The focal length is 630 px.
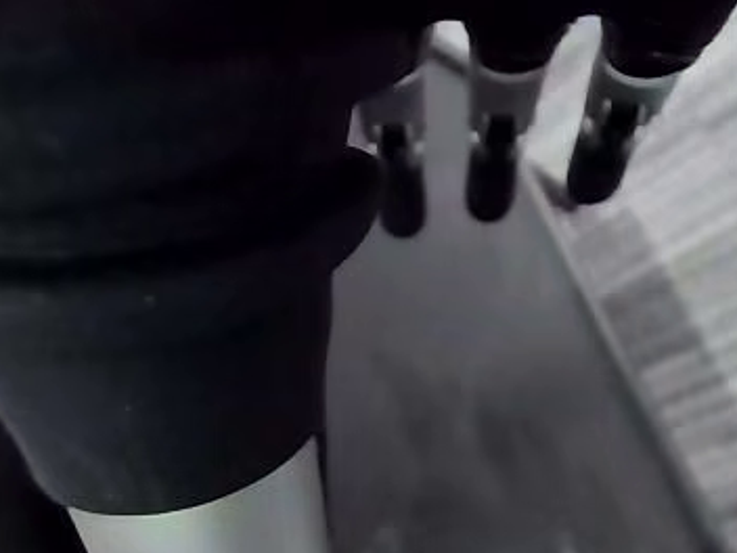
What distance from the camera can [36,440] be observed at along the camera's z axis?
0.067 metres

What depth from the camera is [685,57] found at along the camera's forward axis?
111 mm

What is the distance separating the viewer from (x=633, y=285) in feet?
2.066

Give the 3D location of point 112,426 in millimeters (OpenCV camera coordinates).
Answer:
(-24, 14, 63)

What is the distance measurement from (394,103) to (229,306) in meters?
0.100

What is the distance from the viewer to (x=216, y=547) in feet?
0.235

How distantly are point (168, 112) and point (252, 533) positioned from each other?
0.047 metres

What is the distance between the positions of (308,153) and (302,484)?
40mm

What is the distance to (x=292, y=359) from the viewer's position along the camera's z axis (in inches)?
2.64

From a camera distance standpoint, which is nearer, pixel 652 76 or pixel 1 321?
pixel 1 321

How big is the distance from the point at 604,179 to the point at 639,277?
511 mm

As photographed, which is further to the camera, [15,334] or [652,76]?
[652,76]

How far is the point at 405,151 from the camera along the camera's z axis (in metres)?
0.157

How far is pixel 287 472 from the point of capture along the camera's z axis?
0.243ft

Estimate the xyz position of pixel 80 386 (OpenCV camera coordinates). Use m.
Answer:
(-0.026, 0.010, 0.061)

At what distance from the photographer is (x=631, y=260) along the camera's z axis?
0.631 m

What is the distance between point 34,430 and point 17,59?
36mm

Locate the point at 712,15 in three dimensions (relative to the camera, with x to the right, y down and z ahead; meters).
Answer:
(0.053, -0.040, 0.093)

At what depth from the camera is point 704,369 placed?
583 mm

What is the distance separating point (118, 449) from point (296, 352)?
19mm

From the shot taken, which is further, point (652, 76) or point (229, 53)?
point (652, 76)
